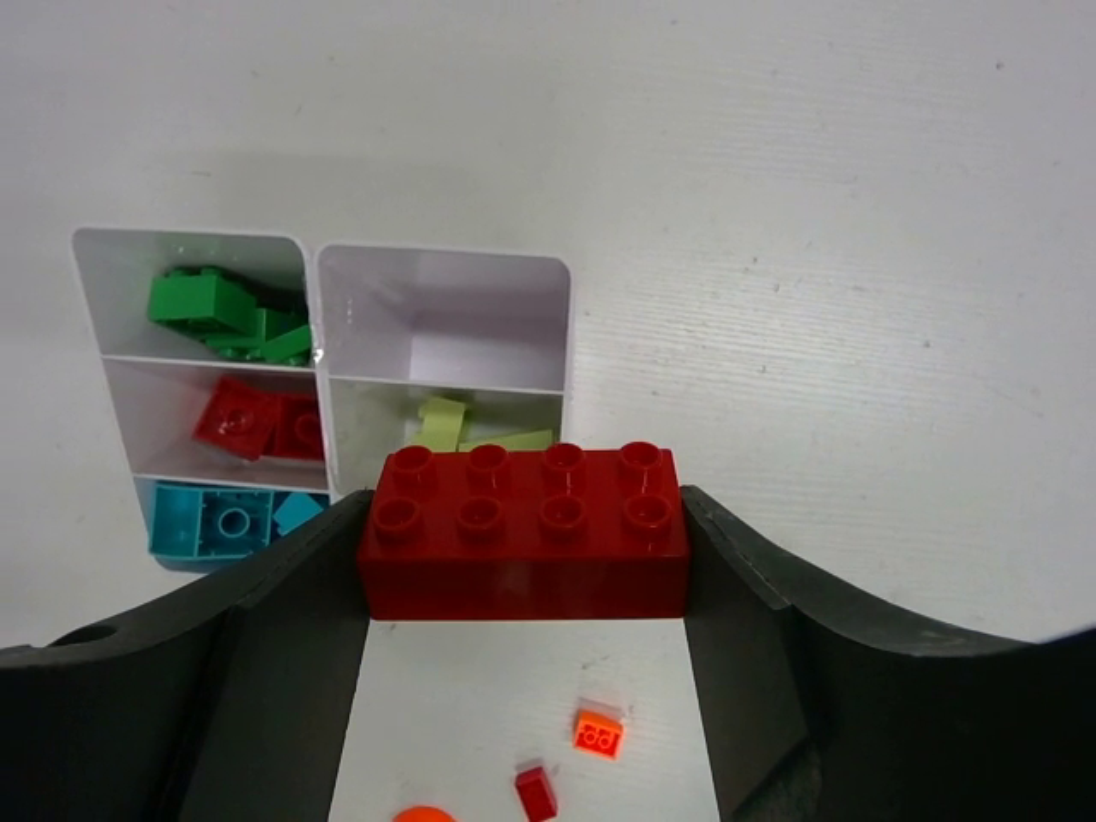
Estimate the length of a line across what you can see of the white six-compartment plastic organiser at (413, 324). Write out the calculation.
Physical size ~ 21.3 cm
Edges: (106, 373), (566, 388)
Apparent size = sqrt((566 - 106)**2 + (388 - 373)**2) = 460 px
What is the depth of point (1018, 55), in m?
0.36
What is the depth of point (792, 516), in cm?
36.3
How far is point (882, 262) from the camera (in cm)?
36.0
